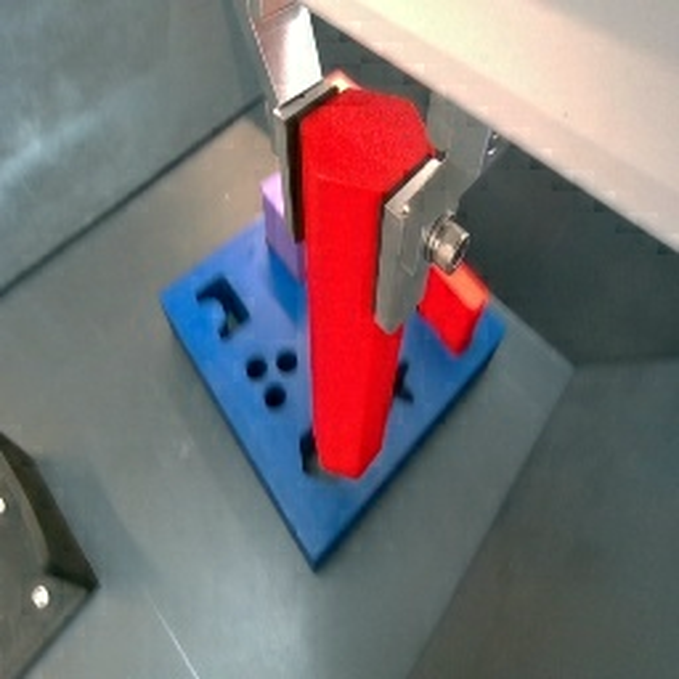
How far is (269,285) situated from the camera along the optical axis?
0.390m

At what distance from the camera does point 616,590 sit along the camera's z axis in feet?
0.845

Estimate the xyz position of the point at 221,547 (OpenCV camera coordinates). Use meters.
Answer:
(-0.092, 0.130, 0.344)

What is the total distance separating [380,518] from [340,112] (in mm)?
285

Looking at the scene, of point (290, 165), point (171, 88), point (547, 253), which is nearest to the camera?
point (290, 165)

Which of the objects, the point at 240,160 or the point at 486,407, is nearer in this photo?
the point at 486,407

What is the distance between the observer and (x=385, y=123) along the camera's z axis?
0.128 meters

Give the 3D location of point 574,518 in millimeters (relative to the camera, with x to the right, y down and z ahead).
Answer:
(180, 100, 305)

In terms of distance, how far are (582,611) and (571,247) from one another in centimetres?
23.1

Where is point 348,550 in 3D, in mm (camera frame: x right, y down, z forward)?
(14, 132, 345)

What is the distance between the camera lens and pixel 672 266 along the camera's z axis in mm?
323

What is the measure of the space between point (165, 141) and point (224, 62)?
0.118 meters

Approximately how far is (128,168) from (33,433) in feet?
0.828

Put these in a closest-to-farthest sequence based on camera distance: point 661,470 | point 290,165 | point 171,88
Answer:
point 290,165, point 661,470, point 171,88

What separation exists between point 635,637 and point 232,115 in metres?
0.575

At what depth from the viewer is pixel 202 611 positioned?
324 millimetres

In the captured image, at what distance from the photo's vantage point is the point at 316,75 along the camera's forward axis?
133 millimetres

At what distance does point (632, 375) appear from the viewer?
1.192 feet

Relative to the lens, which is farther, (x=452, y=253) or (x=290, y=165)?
(x=290, y=165)

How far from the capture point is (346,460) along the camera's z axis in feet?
0.672

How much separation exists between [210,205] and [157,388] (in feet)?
0.611

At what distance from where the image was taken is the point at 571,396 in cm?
39.5

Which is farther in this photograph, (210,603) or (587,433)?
(587,433)
